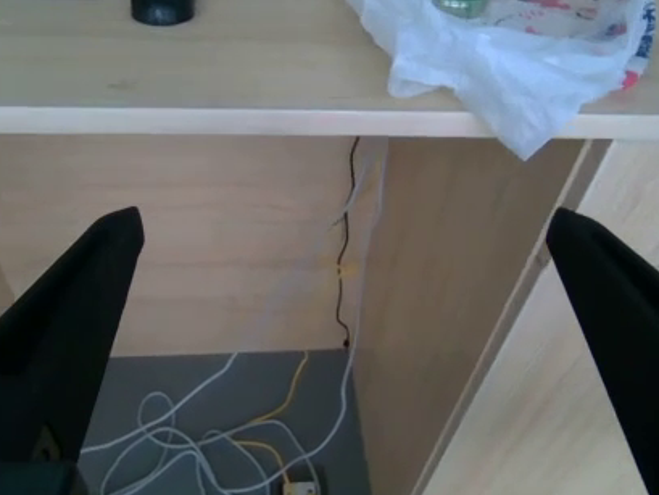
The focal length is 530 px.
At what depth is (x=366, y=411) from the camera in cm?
113.6

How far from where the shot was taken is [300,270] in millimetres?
1115

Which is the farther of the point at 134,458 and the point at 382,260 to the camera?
the point at 134,458

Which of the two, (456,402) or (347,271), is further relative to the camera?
(347,271)

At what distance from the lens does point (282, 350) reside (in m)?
1.308

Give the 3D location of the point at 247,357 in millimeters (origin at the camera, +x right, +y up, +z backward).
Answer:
(-198, -267, -1284)

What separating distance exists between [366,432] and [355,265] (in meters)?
0.364

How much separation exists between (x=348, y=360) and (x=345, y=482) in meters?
0.271

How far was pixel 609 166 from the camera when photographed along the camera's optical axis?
1.309 ft

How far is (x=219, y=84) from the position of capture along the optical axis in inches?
13.93

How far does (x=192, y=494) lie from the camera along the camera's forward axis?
1081 millimetres

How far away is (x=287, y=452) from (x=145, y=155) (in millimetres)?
689

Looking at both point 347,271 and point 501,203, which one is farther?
point 347,271

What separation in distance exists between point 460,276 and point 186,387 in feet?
2.692

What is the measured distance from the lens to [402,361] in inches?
34.36

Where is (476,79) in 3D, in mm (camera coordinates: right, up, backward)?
(90, 102, -327)

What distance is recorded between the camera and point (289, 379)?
4.108ft
